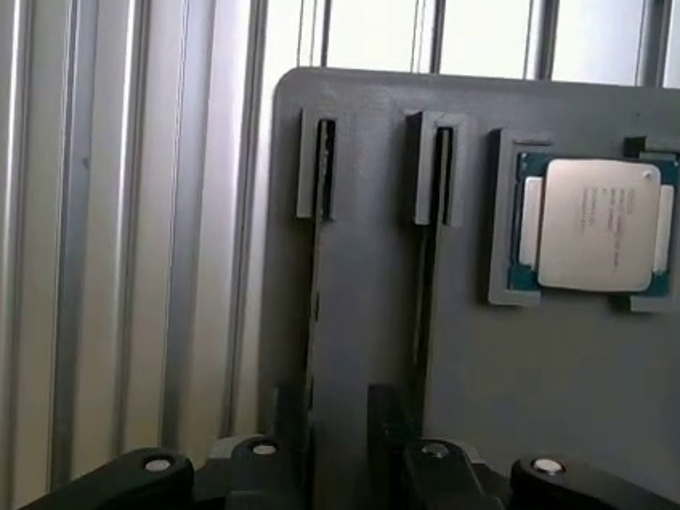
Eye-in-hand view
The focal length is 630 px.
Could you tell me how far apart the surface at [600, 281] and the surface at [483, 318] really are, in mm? My estimate is 39 mm.
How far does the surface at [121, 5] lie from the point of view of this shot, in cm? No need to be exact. I'd estimate 21 cm.
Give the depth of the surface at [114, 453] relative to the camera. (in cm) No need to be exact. The surface at [114, 453] sits about 22 cm away.
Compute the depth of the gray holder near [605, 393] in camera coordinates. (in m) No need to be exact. The gray holder near [605, 393] sits about 0.23 m away.
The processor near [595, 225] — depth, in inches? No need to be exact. Maybe 8 in.
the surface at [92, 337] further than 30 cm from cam No
